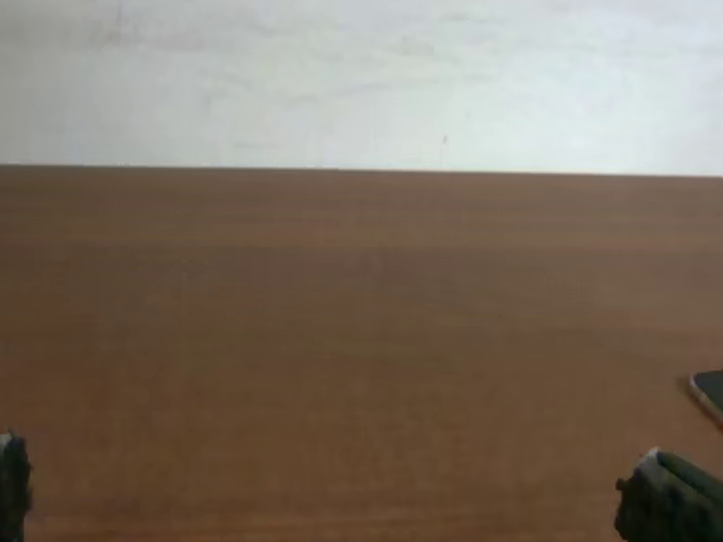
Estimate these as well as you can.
- the spot at (116, 295) depth from viewpoint (centimetres): 42.4
- the spot at (369, 118) depth estimate (centimetres): 59.6
- the spot at (590, 192) depth estimate (centimetres): 60.1
